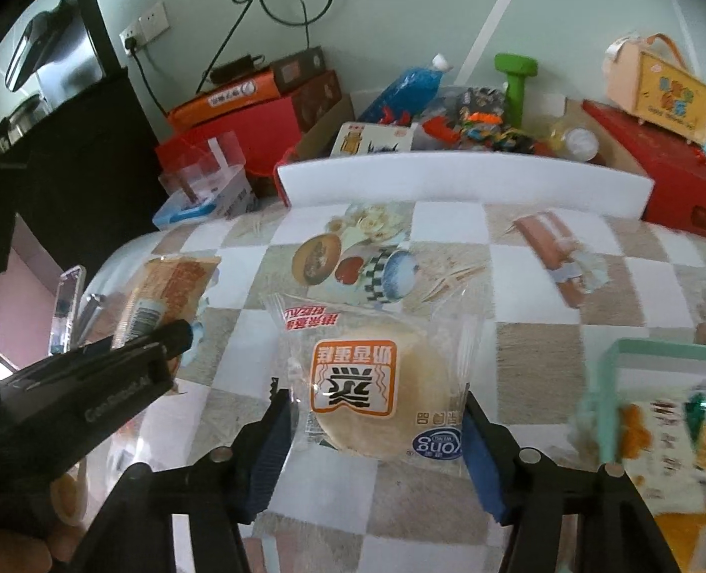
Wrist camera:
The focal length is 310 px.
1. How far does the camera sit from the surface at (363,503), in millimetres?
126
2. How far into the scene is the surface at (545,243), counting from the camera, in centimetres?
20.1
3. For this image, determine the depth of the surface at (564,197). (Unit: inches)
9.3
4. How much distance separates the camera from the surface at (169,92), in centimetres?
51.7
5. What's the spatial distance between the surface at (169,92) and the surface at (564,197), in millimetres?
784
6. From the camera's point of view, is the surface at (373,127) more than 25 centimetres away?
Yes.
